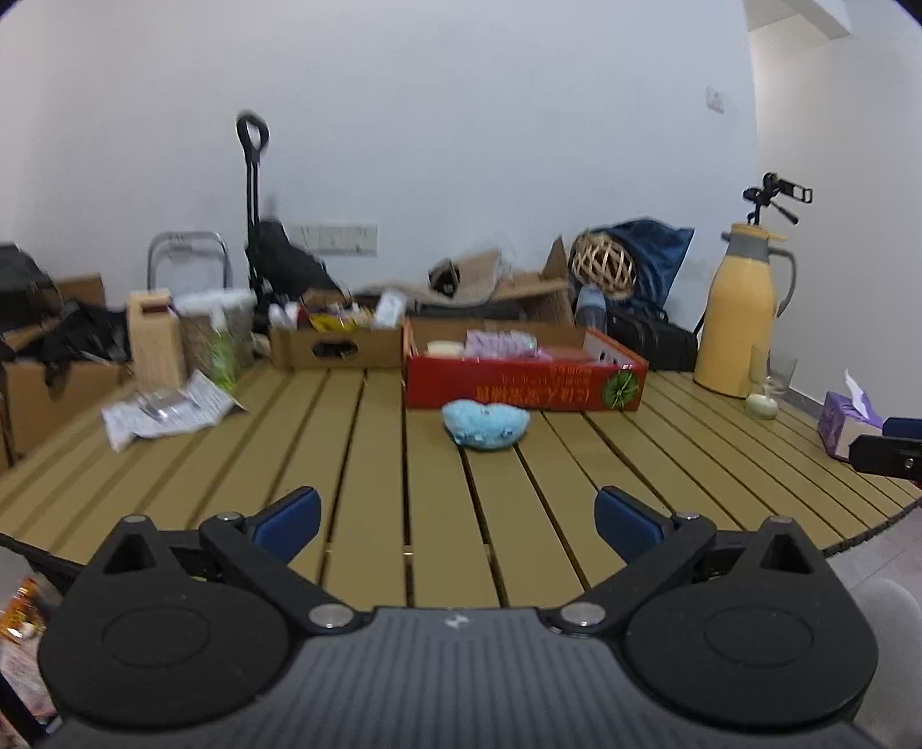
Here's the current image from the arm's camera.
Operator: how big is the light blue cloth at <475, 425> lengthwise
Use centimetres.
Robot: 8.7 cm
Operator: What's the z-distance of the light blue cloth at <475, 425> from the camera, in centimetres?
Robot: 43.2 cm
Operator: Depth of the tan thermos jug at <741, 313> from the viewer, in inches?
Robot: 24.5 in
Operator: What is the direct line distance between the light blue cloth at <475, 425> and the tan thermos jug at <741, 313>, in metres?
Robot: 0.534 m
